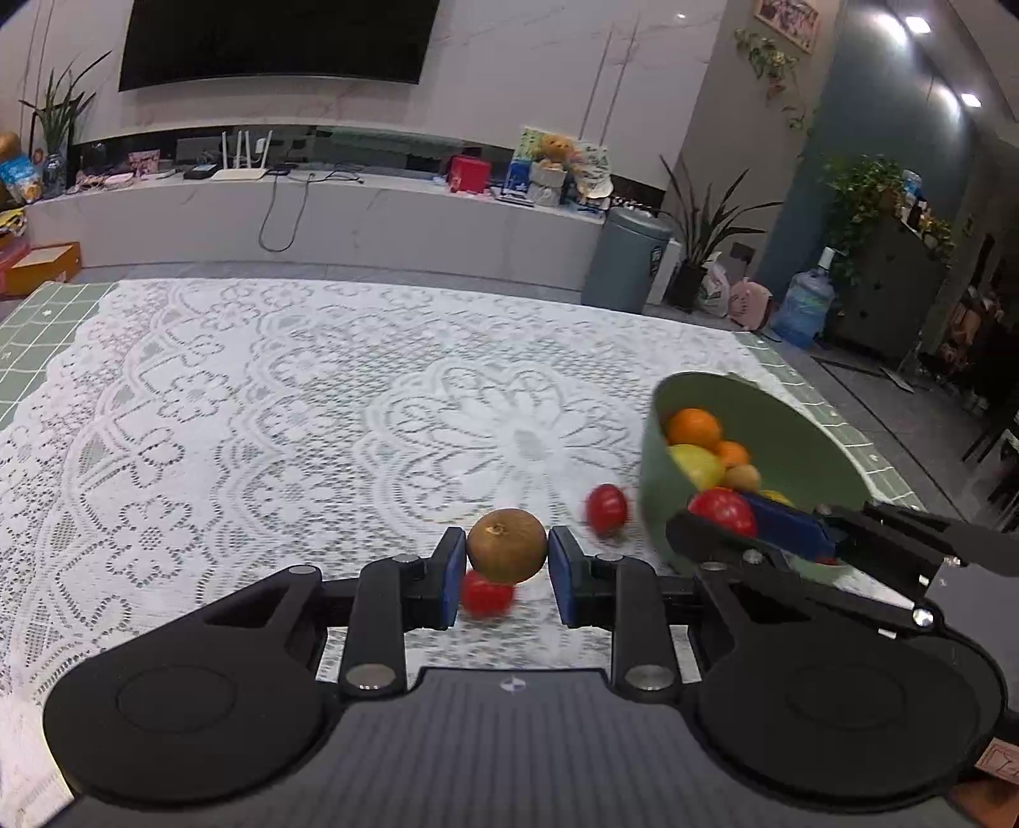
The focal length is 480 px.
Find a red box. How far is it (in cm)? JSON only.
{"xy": [469, 174], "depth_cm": 161.8}
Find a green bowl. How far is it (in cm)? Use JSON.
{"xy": [797, 461], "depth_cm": 35.6}
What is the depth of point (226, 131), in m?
1.32
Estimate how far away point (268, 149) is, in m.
1.42
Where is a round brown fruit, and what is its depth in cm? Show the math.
Pixel: (507, 544)
Endpoints: (505, 584), (508, 508)
Size in pixels = sqrt((508 - 505)^2 + (584 - 508)^2) = 76 px
True size ≈ 2.5 cm
Depth = focal length * true size / size in pixels = 480 * 2.5 / 76 = 15.8 cm
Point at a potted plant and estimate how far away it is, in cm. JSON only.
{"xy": [702, 228], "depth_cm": 192.6}
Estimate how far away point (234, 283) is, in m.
0.48
